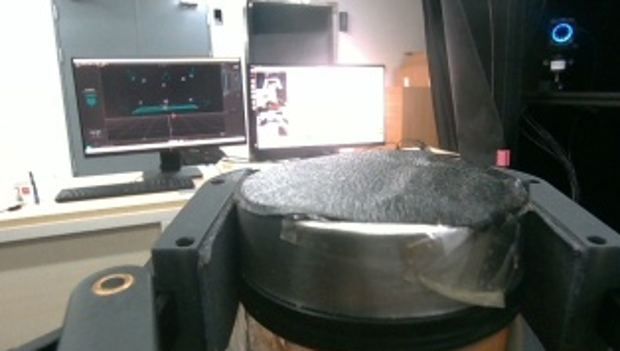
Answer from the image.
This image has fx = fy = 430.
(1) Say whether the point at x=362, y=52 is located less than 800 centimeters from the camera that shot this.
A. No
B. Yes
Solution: B
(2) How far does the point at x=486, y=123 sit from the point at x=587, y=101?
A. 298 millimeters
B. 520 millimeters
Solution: A
